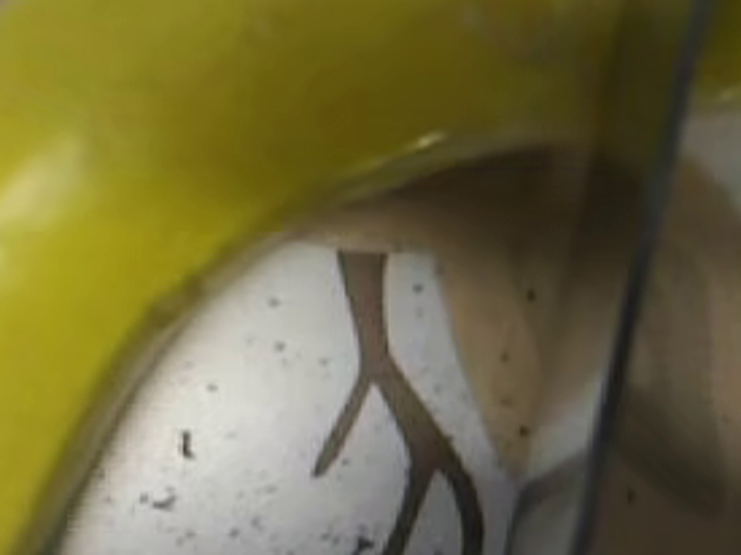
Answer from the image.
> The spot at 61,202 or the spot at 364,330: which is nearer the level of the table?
The spot at 364,330
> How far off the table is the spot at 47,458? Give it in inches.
0.9 inches
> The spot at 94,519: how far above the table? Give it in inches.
0.0 inches
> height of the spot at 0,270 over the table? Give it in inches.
1.1 inches
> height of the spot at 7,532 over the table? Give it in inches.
0.8 inches
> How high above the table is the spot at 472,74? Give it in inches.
1.1 inches
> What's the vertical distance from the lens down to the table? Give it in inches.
5.5 inches
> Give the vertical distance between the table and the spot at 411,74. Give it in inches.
1.1 inches
